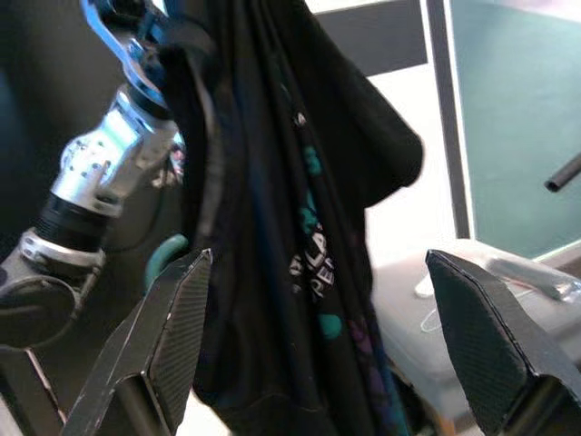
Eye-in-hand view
**Question:** Which is closer to the camera if you compare the surface at (493, 384) and the surface at (201, 313)?
**Answer:** surface at (493, 384)

**Question:** is the surface at (32, 254) further away than 10 centimeters from cam
Reply YES or NO.
**Answer:** YES

**Question:** Going by depth from the camera, is the surface at (428, 415) the nearer one relative to the surface at (51, 301)? Reply YES or NO.
**Answer:** NO

